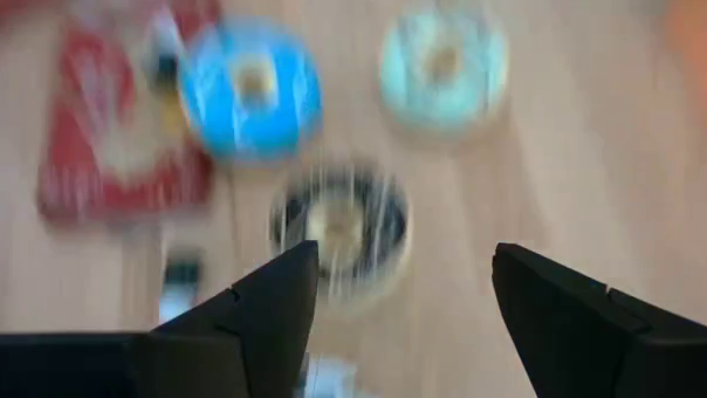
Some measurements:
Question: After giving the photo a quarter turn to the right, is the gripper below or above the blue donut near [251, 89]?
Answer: below

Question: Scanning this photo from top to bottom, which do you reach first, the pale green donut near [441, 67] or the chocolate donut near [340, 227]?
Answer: the pale green donut

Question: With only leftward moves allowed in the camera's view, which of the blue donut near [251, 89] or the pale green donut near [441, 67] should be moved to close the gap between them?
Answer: the pale green donut

